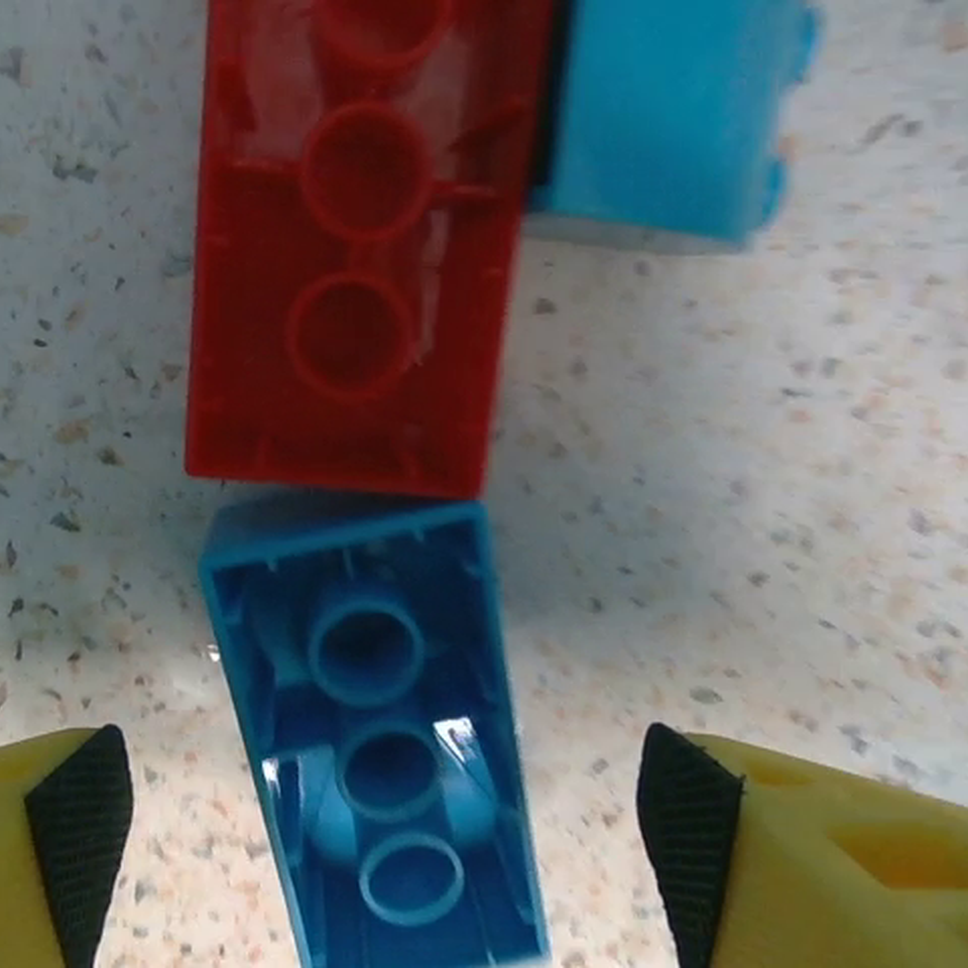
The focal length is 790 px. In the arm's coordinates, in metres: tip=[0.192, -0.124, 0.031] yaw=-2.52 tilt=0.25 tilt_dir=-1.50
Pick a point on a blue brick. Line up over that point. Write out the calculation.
Blue brick: at (386, 749)
Going straight down, the gripper lands at: (384, 764)
Offset right in the picture ≈ 0.001 m
Offset up in the picture ≈ -0.001 m
Picture right, in the arm's axes = (cos(yaw), sin(yaw)) = (cos(-2.52), sin(-2.52)) = (-0.813, -0.582)
Picture up, in the arm's axes = (-sin(yaw), cos(yaw)) = (0.582, -0.813)
Move = offset right × picture right + offset up × picture up = 0.001 × (-0.813, -0.582) + (-0.001) × (0.582, -0.813) = (-0.001, 0.000) m
Goal = tip + move = (0.192, -0.124) + (-0.001, 0.000) = (0.191, -0.124) m
Length of the move = √((-0.001)² + 0.000²) = 0.001 m
Lined up already (within 0.02 m)? 0.001 < 0.02, so yes
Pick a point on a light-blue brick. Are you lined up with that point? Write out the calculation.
Light-blue brick: at (668, 111)
Going straight down, the gripper lands at: (384, 764)
Offset right in the picture ≈ 0.025 m
Offset up in the picture ≈ 0.071 m
Picture right, in the arm's axes = (cos(yaw), sin(yaw)) = (cos(-2.52), sin(-2.52)) = (-0.813, -0.582)
Picture up, in the arm's axes = (-sin(yaw), cos(yaw)) = (0.582, -0.813)
Move = offset right × picture right + offset up × picture up = 0.025 × (-0.813, -0.582) + 0.071 × (0.582, -0.813) = (0.021, -0.072) m
Goal = tip + move = (0.192, -0.124) + (0.021, -0.072) = (0.213, -0.196) m
Length of the move = √(0.021² + (-0.072)²) = 0.075 m
Lined up (within 0.02 m)? 0.075 ≥ 0.02, so no
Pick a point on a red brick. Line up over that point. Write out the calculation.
Red brick: at (357, 243)
Going straight down, the gripper lands at: (384, 764)
Offset right in the picture ≈ -0.003 m
Offset up in the picture ≈ 0.060 m
Picture right, in the arm's axes = (cos(yaw), sin(yaw)) = (cos(-2.52), sin(-2.52)) = (-0.813, -0.582)
Picture up, in the arm's axes = (-sin(yaw), cos(yaw)) = (0.582, -0.813)
Move = offset right × picture right + offset up × picture up = -0.003 × (-0.813, -0.582) + 0.060 × (0.582, -0.813) = (0.037, -0.047) m
Goal = tip + move = (0.192, -0.124) + (0.037, -0.047) = (0.229, -0.171) m
Length of the move = √(0.037² + (-0.047)²) = 0.060 m
Lined up already (within 0.02 m)? 0.060 ≥ 0.02, so no
